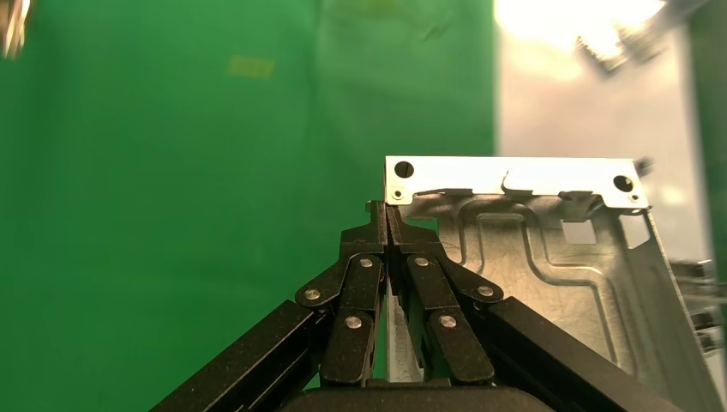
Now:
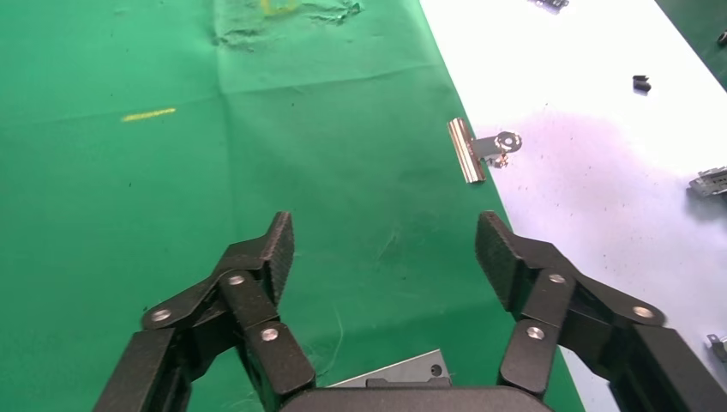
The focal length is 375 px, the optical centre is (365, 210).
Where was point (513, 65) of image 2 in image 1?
[549, 129]
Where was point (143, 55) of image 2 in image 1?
[257, 8]
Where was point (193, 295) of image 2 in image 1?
on the gripper
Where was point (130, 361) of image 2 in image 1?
on the gripper
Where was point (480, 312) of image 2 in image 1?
hidden
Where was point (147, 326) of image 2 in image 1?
on the gripper
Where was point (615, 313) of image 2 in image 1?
on the gripper
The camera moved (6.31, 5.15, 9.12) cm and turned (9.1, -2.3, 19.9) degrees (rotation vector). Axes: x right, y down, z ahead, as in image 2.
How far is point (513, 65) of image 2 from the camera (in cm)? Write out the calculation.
Match in image 1: (549, 129)
Lens distortion: small
Without the rotation = (549, 129) rotated by (-9.1, 2.3, -19.9) degrees = (533, 129)
Parallax in y = 129 - 65 = 64 px
Pixels from centre = 129 - 210 = -81 px
Depth = (focal length * move down - pixels from centre * move ahead) / parallax = (375 * 5.15 - (-81) * 9.12) / 64 = (1931.25 - (-738.72)) / 64 = 2669.97 / 64 = 41.7 cm
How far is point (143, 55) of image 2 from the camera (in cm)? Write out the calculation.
Match in image 1: (257, 8)
Lens distortion: small
Without the rotation = (257, 8) rotated by (-9.1, 2.3, -19.9) degrees = (231, 122)
Parallax in x = 231 - 143 = 88 px
Pixels from centre = 231 - 365 = -134 px
Depth = (focal length * move right - pixels from centre * move ahead) / parallax = (375 * 6.31 - (-134) * 9.12) / 88 = (2366.25 - (-1222.08)) / 88 = 3588.33 / 88 = 40.8 cm
